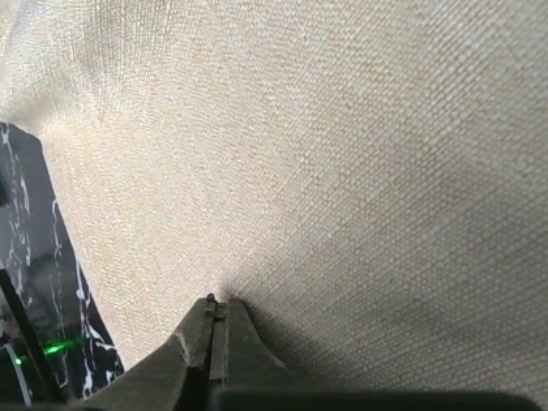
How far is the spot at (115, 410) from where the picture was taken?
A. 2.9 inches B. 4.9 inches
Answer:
A.
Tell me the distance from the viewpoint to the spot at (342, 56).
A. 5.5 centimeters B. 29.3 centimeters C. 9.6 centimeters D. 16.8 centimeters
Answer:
C.
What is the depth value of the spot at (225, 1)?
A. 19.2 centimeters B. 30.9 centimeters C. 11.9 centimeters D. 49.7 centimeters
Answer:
C.
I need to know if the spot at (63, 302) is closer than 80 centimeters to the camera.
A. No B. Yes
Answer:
B.
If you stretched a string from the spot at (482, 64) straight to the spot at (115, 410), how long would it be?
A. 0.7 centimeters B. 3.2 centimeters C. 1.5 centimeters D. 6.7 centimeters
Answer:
D.
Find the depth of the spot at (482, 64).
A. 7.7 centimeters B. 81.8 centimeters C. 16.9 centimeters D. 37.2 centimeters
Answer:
A.
